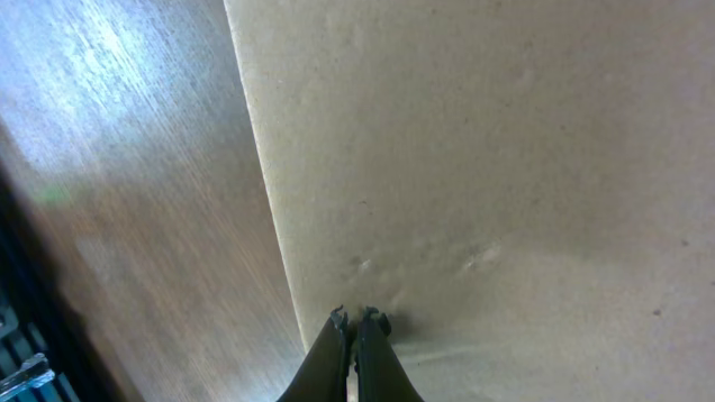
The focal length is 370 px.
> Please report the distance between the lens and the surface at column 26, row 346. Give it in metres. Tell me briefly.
About 0.256 metres.
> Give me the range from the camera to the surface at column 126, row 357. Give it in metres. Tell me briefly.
Depth: 0.266 metres.
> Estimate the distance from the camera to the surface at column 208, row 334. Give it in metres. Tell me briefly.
Close to 0.252 metres.
